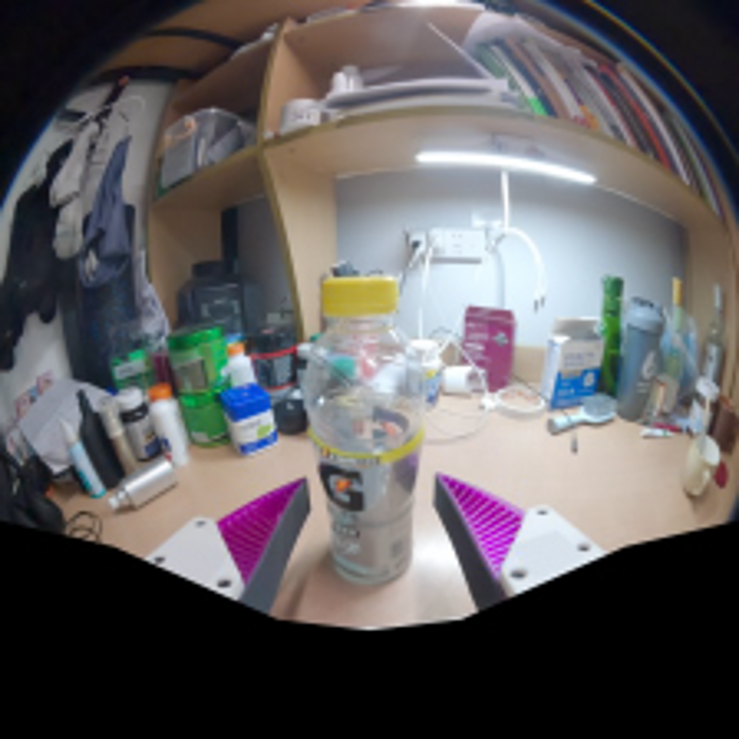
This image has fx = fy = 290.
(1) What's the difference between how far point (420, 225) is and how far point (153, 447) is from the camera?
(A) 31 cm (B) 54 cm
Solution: (A) 31 cm
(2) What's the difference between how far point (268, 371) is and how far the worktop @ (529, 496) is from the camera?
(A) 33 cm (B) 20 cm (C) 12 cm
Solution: (B) 20 cm
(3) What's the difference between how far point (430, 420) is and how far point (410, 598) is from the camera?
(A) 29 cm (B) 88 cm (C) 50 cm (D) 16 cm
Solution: (A) 29 cm
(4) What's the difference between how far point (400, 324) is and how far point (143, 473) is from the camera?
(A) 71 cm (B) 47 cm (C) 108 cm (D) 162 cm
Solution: (B) 47 cm
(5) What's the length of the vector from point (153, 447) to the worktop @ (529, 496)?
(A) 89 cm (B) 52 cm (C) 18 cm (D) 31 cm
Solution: (B) 52 cm
